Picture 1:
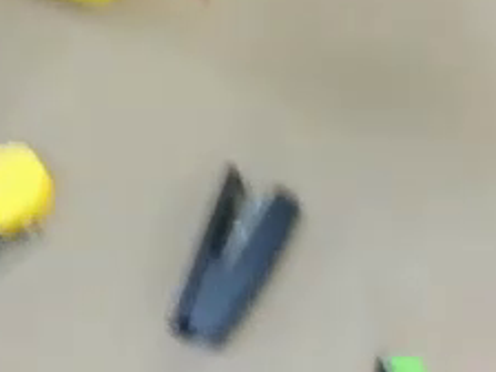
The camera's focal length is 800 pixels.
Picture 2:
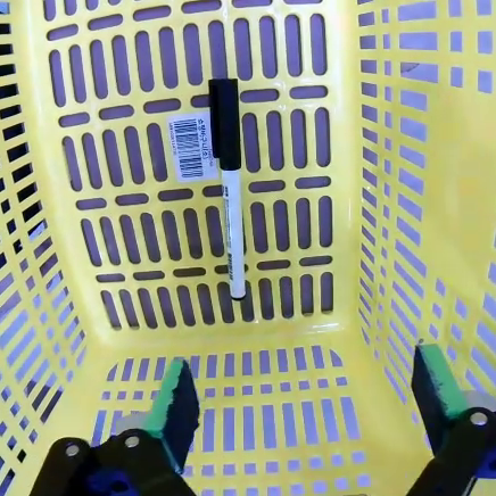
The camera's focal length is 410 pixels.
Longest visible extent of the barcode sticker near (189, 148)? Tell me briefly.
40 mm.
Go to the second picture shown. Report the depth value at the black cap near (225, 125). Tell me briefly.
Roughly 214 mm from the viewpoint.
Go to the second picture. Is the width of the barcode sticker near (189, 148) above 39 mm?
Nope
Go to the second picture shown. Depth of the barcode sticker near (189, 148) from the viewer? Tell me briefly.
Looks like 229 mm.
